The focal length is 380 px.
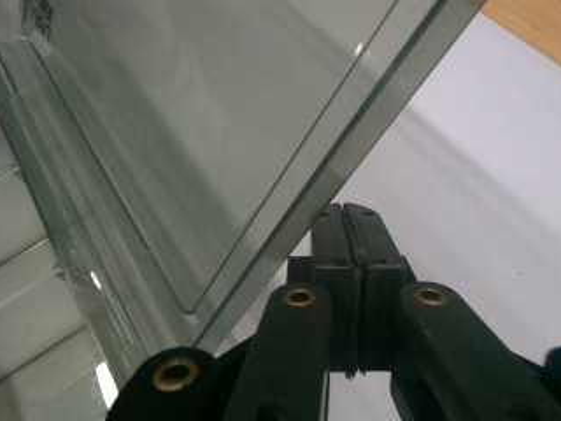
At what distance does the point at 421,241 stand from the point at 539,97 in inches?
4.32

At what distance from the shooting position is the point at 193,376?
0.184 feet

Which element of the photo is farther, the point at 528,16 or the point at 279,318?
the point at 528,16

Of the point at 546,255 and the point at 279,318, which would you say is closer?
the point at 279,318

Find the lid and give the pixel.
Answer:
[218,132]

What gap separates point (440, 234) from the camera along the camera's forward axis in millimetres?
163

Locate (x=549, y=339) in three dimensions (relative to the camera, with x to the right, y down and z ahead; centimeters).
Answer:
(10.5, 5.0, 14.0)

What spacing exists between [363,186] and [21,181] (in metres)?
0.139

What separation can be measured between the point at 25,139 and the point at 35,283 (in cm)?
6.5

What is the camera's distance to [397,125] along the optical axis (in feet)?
0.627

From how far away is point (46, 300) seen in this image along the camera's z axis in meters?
0.133

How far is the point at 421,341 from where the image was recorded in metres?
0.060

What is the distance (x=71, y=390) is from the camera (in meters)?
0.148

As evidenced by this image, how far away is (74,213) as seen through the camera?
0.448 ft

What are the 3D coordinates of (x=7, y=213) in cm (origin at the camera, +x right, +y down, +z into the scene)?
(-10.7, 0.1, 15.6)

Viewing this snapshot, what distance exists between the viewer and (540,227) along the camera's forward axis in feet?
0.526

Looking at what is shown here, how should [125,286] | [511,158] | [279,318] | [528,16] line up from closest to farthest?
[279,318] → [125,286] → [511,158] → [528,16]

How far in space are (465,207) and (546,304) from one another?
51 mm
